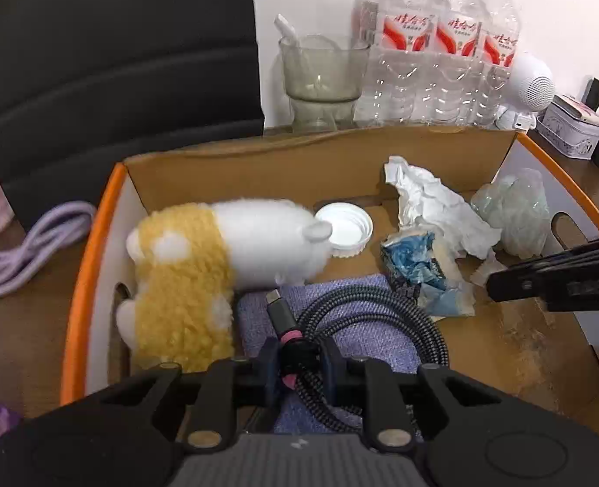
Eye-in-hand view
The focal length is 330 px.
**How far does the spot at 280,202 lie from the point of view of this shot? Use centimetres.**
19.5

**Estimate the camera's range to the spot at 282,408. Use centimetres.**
14.0

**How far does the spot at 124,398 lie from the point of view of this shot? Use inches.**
2.8

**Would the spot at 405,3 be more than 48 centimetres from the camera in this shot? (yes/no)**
No

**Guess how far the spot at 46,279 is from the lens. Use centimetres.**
20.9

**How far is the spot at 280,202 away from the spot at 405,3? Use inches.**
9.4

